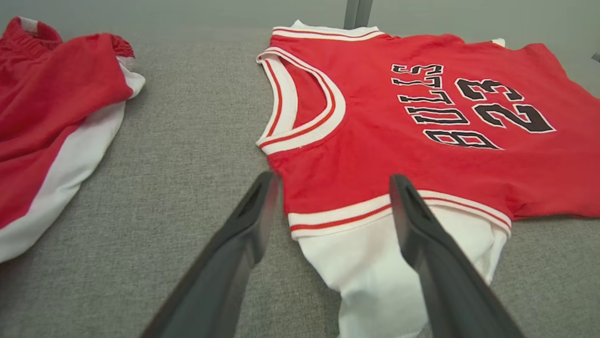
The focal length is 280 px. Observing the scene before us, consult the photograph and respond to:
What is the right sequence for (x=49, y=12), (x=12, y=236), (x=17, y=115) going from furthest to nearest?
(x=49, y=12)
(x=17, y=115)
(x=12, y=236)

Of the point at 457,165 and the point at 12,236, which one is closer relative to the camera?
the point at 12,236

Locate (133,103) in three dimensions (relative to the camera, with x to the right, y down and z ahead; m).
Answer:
(-0.135, -0.053, 0.238)

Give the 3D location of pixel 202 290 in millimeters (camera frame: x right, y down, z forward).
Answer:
(-22, 28, 66)

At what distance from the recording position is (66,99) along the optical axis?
0.21m

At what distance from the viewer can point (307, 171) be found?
0.19 meters

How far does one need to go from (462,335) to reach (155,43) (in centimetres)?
36.6

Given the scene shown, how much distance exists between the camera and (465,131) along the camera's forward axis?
0.771ft

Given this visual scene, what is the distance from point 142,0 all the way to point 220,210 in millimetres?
557

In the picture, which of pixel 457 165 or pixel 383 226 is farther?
pixel 457 165

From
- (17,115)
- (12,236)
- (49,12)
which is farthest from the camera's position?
(49,12)

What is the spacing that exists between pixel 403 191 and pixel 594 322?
188 mm

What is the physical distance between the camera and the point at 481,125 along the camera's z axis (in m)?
0.24

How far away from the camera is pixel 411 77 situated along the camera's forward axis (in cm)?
29.3

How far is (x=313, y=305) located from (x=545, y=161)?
0.23m

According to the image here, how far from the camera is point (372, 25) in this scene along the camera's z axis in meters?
0.69

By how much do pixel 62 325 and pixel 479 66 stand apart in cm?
43.4

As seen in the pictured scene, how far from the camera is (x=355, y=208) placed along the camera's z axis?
0.574 feet

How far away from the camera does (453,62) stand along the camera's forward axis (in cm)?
32.4

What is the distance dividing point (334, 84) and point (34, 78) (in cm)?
23.1

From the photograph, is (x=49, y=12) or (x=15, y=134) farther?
(x=49, y=12)

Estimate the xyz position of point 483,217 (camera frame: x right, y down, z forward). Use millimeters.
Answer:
(114, 30, 165)

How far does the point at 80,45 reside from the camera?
0.21m
